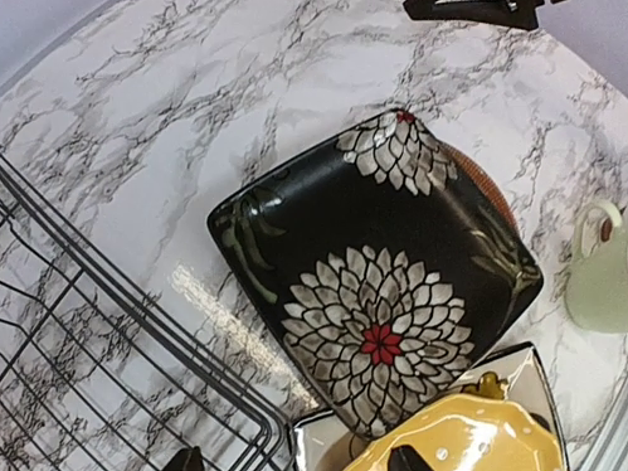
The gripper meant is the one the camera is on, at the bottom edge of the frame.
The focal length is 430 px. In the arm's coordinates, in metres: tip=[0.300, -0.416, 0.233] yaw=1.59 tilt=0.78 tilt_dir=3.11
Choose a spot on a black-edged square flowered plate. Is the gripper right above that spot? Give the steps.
Black-edged square flowered plate: at (369, 251)
Going straight down, the gripper lands at: (283, 422)
Offset right in the picture ≈ 0.061 m
Offset up in the picture ≈ 0.120 m
Picture right, in the arm's axes = (cos(yaw), sin(yaw)) = (cos(1.59), sin(1.59)) = (-0.019, 1.000)
Picture up, in the arm's axes = (-sin(yaw), cos(yaw)) = (-1.000, -0.019)
Move = offset right · picture right + offset up · picture up = 0.061 · (-0.019, 1.000) + 0.120 · (-1.000, -0.019) = (-0.121, 0.059) m
New position = tip + move = (0.300, -0.416) + (-0.121, 0.059) = (0.179, -0.357) m
Length of the move = √((-0.121)² + 0.059²) = 0.135 m
Lined up (within 0.02 m)? 0.135 ≥ 0.02, so no
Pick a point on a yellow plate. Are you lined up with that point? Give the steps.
Yellow plate: at (495, 457)
Going straight down, the gripper lands at: (283, 422)
Offset right in the picture ≈ 0.157 m
Offset up in the picture ≈ -0.039 m
Picture right, in the arm's axes = (cos(yaw), sin(yaw)) = (cos(1.59), sin(1.59)) = (-0.019, 1.000)
Picture up, in the arm's axes = (-sin(yaw), cos(yaw)) = (-1.000, -0.019)
Move = offset right · picture right + offset up · picture up = 0.157 · (-0.019, 1.000) + (-0.039) · (-1.000, -0.019) = (0.036, 0.158) m
New position = tip + move = (0.300, -0.416) + (0.036, 0.158) = (0.336, -0.258) m
Length of the move = √(0.036² + 0.158²) = 0.162 m
Lined up (within 0.02 m)? 0.162 ≥ 0.02, so no
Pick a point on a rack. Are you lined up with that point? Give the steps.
Rack: at (45, 385)
Going straight down, the gripper lands at: (283, 422)
Offset right in the picture ≈ -0.200 m
Offset up in the picture ≈ 0.017 m
Picture right, in the arm's axes = (cos(yaw), sin(yaw)) = (cos(1.59), sin(1.59)) = (-0.019, 1.000)
Picture up, in the arm's axes = (-sin(yaw), cos(yaw)) = (-1.000, -0.019)
Move = offset right · picture right + offset up · picture up = -0.200 · (-0.019, 1.000) + 0.017 · (-1.000, -0.019) = (-0.013, -0.200) m
New position = tip + move = (0.300, -0.416) + (-0.013, -0.200) = (0.287, -0.616) m
Length of the move = √((-0.013)² + (-0.200)²) = 0.200 m
Lined up (within 0.02 m)? 0.200 ≥ 0.02, so no
